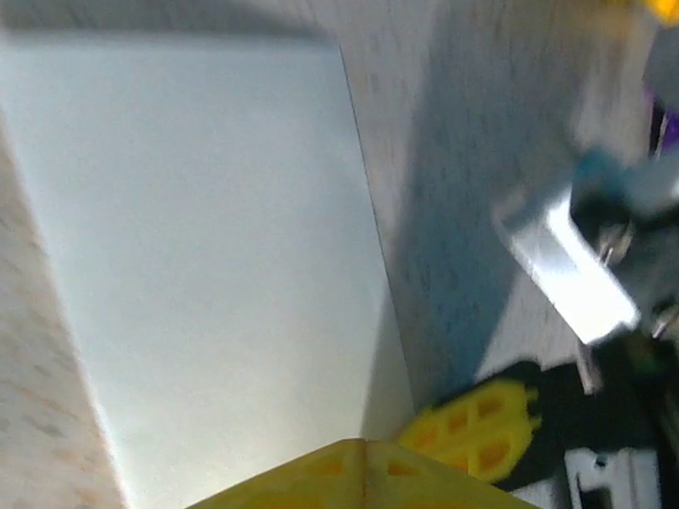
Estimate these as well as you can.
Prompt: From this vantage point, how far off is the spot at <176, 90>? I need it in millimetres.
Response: 134

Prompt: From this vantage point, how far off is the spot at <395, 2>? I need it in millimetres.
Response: 179

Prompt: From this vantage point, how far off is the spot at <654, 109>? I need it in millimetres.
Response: 298

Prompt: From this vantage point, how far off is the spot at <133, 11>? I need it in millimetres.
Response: 128

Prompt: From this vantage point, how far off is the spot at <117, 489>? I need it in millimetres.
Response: 122

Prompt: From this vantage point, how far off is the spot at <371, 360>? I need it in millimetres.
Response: 169

